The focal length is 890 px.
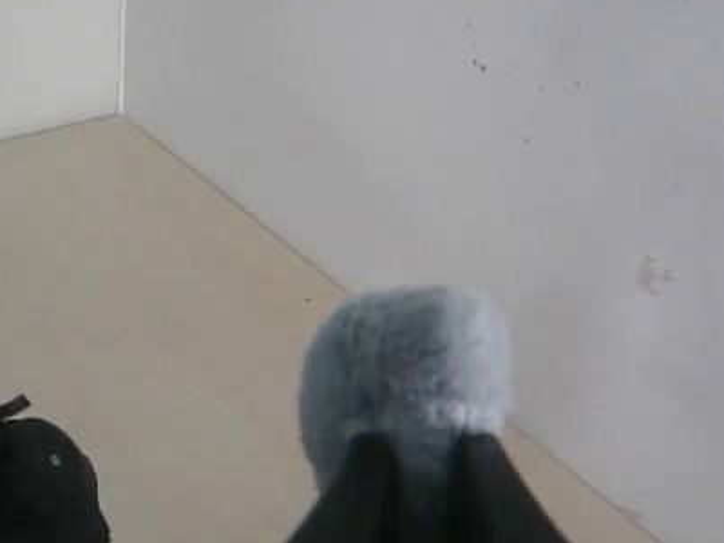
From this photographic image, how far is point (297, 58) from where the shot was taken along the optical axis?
975mm

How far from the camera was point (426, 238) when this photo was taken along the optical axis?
35.84 inches

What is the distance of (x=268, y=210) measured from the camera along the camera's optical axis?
1.100 metres

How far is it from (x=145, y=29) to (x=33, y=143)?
204mm

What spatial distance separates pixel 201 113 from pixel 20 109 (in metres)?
0.234

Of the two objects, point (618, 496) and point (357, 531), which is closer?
point (357, 531)

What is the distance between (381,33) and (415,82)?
6.2 cm

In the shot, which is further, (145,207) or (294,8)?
(145,207)

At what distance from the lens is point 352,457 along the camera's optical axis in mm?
108

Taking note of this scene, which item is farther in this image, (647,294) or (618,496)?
(618,496)

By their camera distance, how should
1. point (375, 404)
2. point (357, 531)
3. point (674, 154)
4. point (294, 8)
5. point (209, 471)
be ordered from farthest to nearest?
point (294, 8)
point (209, 471)
point (674, 154)
point (375, 404)
point (357, 531)

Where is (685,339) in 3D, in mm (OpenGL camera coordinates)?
(265, -56, -717)

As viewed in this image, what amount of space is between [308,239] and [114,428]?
0.339 meters

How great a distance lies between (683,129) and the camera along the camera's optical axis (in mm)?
664

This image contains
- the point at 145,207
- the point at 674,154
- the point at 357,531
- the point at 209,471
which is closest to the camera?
the point at 357,531

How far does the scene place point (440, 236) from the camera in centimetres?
89.4

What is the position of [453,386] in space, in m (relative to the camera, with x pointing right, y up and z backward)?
(0.012, -0.015, -0.115)

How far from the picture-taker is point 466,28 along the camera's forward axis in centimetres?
79.2

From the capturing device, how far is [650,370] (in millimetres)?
750

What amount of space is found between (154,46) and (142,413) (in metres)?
0.544

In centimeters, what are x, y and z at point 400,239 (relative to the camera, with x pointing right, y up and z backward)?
(4.1, 3.3, -93.9)

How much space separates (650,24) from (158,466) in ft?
1.780

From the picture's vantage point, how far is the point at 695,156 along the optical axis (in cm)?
66.3
